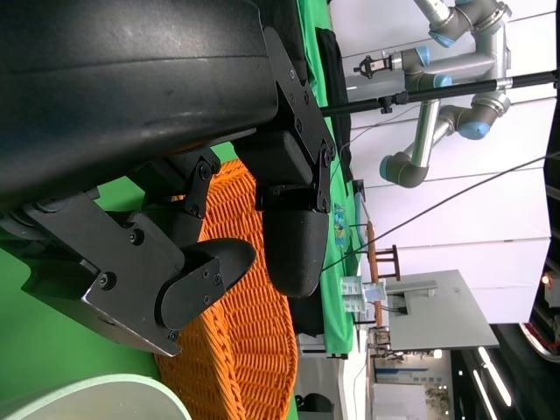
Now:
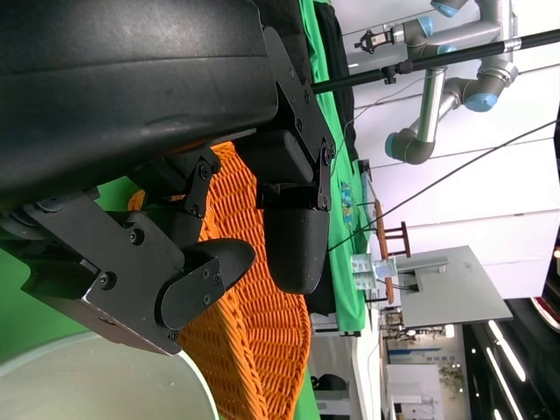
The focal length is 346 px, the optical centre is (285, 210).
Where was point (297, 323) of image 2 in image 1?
[285, 350]
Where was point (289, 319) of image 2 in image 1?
[276, 346]
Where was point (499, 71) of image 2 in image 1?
[492, 101]
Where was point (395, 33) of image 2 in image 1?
[394, 60]
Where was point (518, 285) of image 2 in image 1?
[505, 310]
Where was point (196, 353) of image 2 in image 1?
[183, 382]
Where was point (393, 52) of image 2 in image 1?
[390, 79]
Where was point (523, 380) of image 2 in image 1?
[509, 405]
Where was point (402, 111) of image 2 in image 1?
[398, 134]
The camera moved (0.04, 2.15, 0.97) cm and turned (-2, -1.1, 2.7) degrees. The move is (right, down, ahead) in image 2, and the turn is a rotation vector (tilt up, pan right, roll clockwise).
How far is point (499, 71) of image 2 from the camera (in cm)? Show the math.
Same point in image 1: (492, 101)
Lens distortion: small
With the camera's turn undone = (492, 101) rotated by (2, 1.1, -2.7) degrees = (498, 76)
Shift in y = 76 − 71 = 5 px, too small to triangulate
Depth ≈ 141.8 cm
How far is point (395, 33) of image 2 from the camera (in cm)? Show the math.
Same point in image 1: (394, 60)
Lens distortion: small
With the camera's turn undone = (394, 60) rotated by (2, 1.1, -2.7) degrees = (396, 39)
Shift in y = 39 − 33 = 6 px, too small to triangulate
Depth ≈ 127.4 cm
